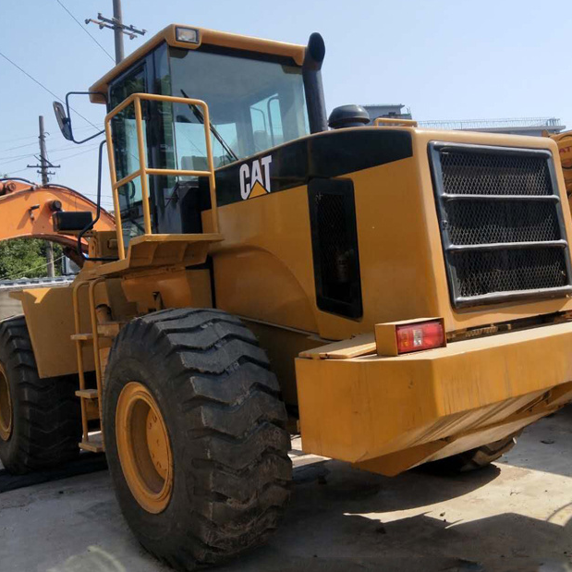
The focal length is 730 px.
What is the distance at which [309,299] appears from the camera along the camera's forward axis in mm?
3924

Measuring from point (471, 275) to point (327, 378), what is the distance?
3.08ft

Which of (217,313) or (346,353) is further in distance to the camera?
(217,313)

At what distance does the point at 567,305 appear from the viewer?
3930 mm

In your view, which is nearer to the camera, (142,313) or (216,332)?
(216,332)

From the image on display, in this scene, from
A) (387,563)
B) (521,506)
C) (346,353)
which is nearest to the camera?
(346,353)

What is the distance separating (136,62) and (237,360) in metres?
2.63

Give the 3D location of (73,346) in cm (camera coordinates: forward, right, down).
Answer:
(564, -163, 46)

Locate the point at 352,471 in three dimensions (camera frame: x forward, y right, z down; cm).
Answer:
(550, 50, 140)

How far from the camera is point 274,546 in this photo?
4044 mm

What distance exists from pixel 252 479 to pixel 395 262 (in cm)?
122

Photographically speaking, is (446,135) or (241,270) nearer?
(446,135)

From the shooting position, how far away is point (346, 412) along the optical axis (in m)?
3.09

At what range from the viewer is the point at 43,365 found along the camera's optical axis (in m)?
5.54

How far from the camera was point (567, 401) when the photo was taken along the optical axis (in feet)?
12.8

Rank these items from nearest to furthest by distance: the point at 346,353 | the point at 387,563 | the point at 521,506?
1. the point at 346,353
2. the point at 387,563
3. the point at 521,506

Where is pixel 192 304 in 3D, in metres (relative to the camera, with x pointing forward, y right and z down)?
(4.67, -0.60, 0.12)

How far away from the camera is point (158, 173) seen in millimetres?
4114

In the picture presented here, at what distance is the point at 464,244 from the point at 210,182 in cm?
161

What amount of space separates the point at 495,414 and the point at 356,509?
1656mm

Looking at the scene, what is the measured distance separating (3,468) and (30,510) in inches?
60.6

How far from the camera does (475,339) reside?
10.9 ft

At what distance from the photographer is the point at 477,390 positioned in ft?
9.65
